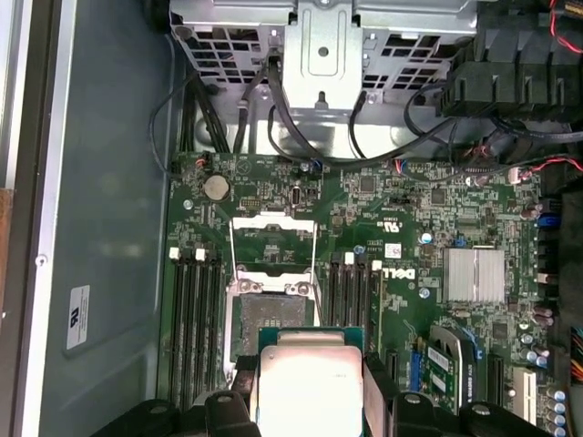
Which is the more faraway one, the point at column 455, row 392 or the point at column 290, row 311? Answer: point at column 290, row 311
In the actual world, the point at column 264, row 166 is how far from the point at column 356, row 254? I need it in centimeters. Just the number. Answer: 10.3
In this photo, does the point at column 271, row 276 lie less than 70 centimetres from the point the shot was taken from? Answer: Yep
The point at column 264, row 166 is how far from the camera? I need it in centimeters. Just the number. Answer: 29.9
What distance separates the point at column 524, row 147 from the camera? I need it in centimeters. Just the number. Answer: 28.9
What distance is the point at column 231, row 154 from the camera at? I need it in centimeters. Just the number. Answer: 30.1
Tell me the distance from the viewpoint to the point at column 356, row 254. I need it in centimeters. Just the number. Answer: 28.0
